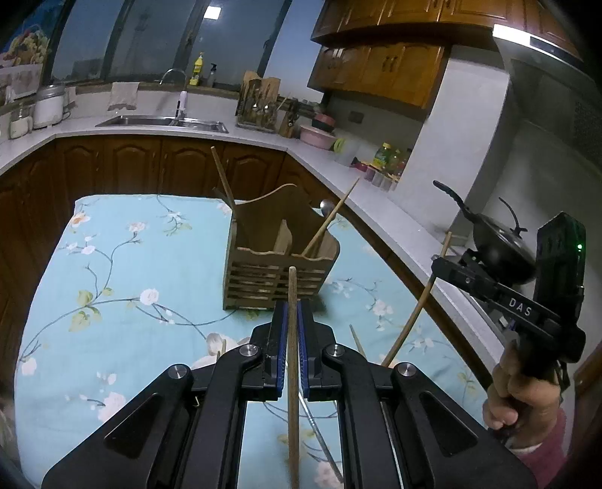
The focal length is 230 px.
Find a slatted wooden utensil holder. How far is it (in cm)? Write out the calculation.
Position in the image: (256, 275)
Edge pixels: (227, 246), (339, 246)
Size in pixels = 339 - 227 = 112 px
Actual size ~ 14.8 cm
Depth = focal length * actual size / size in pixels = 230 * 14.8 / 112 = 30.4 cm
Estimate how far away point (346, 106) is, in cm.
159.8
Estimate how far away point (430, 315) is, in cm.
47.6
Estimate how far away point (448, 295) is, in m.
0.460
